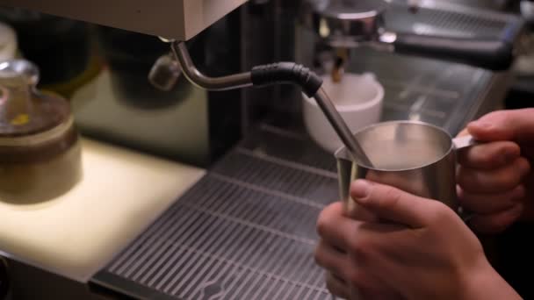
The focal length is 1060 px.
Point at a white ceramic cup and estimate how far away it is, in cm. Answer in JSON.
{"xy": [349, 106], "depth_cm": 102.7}
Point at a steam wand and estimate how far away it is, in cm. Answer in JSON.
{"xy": [274, 78], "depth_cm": 77.2}
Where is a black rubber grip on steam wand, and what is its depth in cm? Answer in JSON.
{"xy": [287, 76], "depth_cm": 77.0}
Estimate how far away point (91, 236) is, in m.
0.938
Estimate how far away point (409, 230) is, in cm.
74.4
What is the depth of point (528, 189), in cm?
91.1
